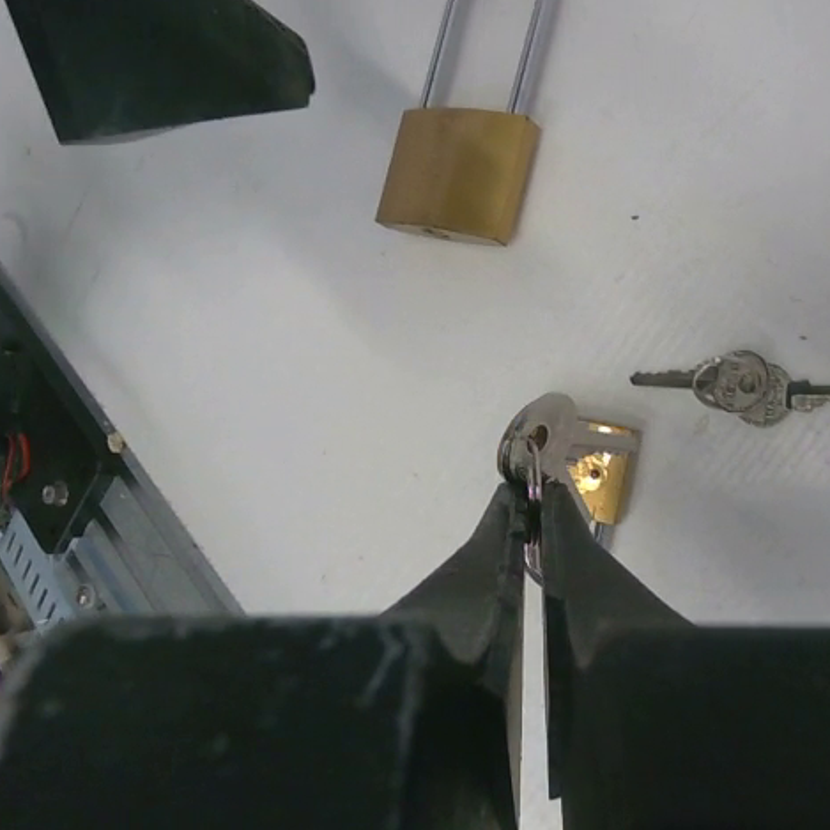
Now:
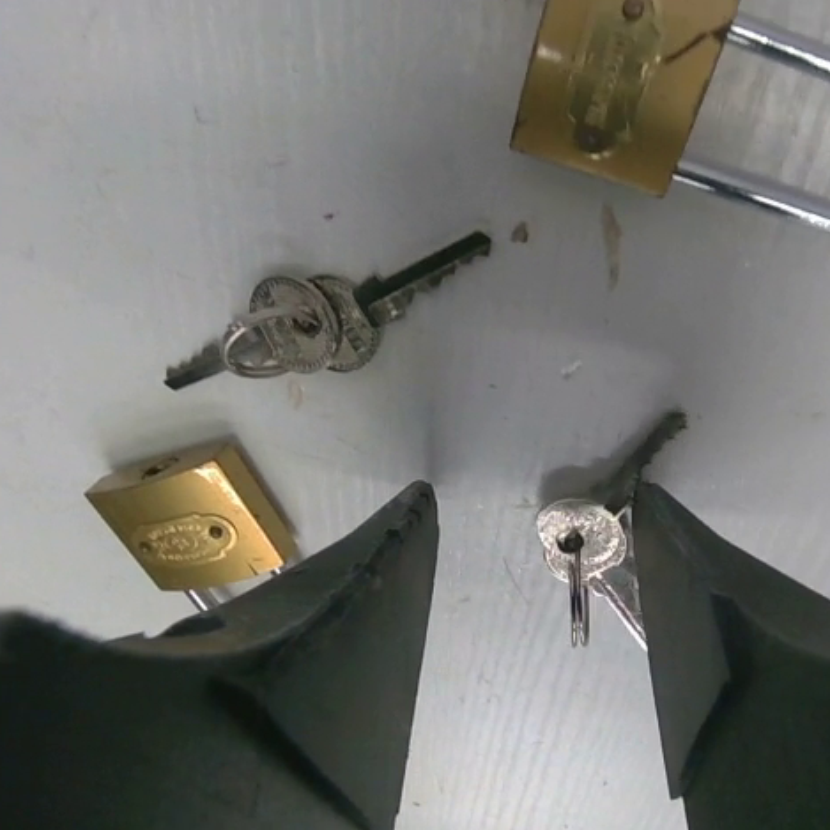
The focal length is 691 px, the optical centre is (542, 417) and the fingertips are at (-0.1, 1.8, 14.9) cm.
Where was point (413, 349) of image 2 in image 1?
[798, 434]
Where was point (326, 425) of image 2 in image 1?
[705, 454]
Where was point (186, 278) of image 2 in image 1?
[693, 329]
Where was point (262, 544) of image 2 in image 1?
[611, 501]
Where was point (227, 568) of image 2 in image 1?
[584, 500]
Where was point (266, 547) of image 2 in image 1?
[612, 505]
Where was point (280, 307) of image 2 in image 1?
[740, 368]
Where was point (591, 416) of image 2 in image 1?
out of view
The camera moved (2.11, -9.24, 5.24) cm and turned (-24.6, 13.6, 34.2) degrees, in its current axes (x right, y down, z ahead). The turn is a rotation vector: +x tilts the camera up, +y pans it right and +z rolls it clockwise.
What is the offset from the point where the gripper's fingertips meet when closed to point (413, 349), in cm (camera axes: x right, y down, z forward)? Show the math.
In image 1: (798, 434)
Lens distortion: small
Corrected for the turn = (798, 434) rotated by (24.6, -13.6, -34.2) degrees = (522, 31)
Disparity in y = 31 - 349 = -318 px
Pixels from centre = 31 - 417 = -386 px
Depth = (focal length * move down - pixels from centre * move ahead) / disparity = (691 * (-9.24) - (-386) * 5.24) / (-318) = (-6384.84 - (-2022.64)) / (-318) = -4362.2 / (-318) = 13.7 cm
Right of the camera = (x - centre x) * depth / focal length = (413 - 542) * 13.7 / 691 = -2.6 cm
Down from the camera = (y - centre y) * depth / focal length = (349 - 417) * 13.7 / 691 = -1.3 cm
From the fingertips = (right, down, depth) - fingertips = (-2.6, -1.3, 13.7) - (-0.1, 1.8, 14.9) = (-2.5, -3.1, -1.2) cm
Is that point where the fingertips would close? no
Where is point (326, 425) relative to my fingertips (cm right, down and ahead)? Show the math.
In image 1: (705, 454)
Lens distortion: small
Corrected for the turn = (705, 454) rotated by (24.6, -13.6, -34.2) degrees = (453, 106)
Disparity in y = 106 - 425 = -319 px
Pixels from centre = 106 - 417 = -311 px
Depth = (focal length * move down - pixels from centre * move ahead) / disparity = (691 * (-9.24) - (-311) * 5.24) / (-319) = (-6384.84 - (-1629.64)) / (-319) = -4755.2 / (-319) = 14.9 cm
Right of the camera = (x - centre x) * depth / focal length = (326 - 542) * 14.9 / 691 = -4.7 cm
Down from the camera = (y - centre y) * depth / focal length = (425 - 417) * 14.9 / 691 = 0.2 cm
From the fingertips = (right, down, depth) - fingertips = (-4.7, 0.2, 14.9) - (-0.1, 1.8, 14.9) = (-4.6, -1.6, 0.0) cm
Is that point where the fingertips would close? maybe
